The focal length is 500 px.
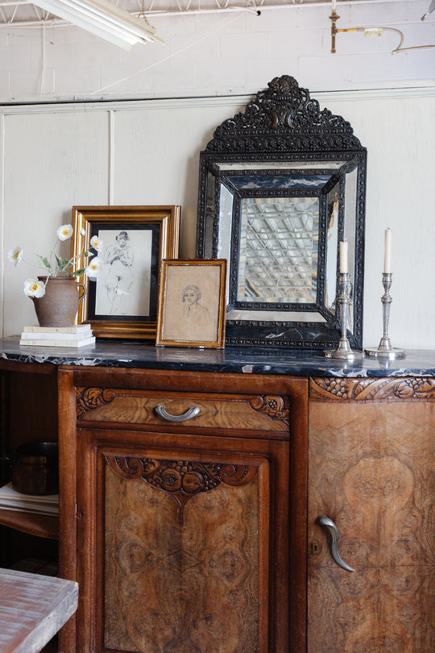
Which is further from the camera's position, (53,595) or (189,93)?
(189,93)

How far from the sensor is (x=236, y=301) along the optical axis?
2.15 m

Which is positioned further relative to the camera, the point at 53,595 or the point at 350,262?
the point at 350,262

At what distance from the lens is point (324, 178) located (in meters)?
2.09

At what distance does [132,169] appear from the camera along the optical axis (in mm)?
2348

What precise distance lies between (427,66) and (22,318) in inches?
86.6

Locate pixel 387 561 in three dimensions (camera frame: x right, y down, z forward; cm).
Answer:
(53, 73, 157)

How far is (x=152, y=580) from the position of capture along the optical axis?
5.54 feet

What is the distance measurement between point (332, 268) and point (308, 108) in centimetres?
68

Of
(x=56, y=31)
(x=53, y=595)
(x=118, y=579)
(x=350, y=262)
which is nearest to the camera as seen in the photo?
(x=53, y=595)

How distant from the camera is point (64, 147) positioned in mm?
2418

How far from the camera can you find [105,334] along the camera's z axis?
228cm

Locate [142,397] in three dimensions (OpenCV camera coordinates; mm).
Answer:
(-253, 236, 1684)

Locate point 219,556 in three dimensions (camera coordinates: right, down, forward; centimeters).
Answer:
(1, 76, 165)

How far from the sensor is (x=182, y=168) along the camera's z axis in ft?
7.55

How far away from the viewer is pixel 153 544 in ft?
5.55

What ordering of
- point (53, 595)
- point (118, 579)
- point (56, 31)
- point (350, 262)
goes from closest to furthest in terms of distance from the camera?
point (53, 595) < point (118, 579) < point (350, 262) < point (56, 31)

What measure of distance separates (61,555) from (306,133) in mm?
1876

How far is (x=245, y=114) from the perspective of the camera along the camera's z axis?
2160 mm

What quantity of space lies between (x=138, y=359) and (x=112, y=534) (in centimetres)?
61

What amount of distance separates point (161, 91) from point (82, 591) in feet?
6.87

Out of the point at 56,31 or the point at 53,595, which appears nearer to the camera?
the point at 53,595

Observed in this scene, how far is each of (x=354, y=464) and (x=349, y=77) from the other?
1674 millimetres
